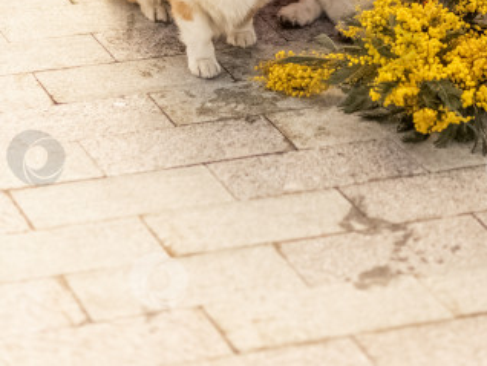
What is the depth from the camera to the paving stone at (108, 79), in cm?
745.1
